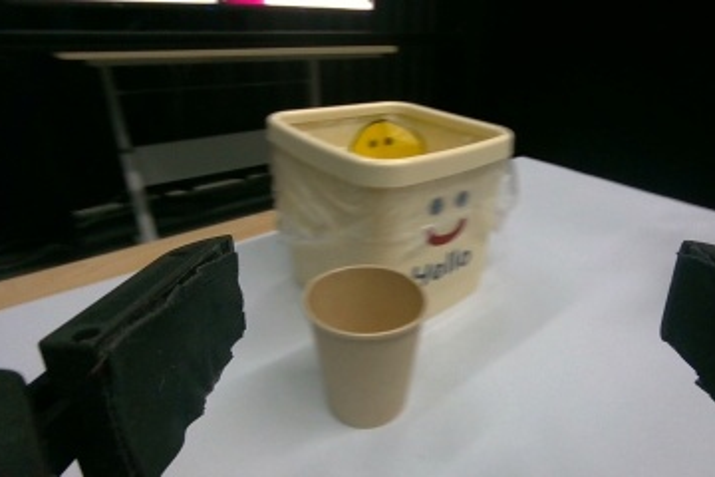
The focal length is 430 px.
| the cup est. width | 0.058 metres |
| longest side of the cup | 0.099 metres |
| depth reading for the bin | 0.294 metres |
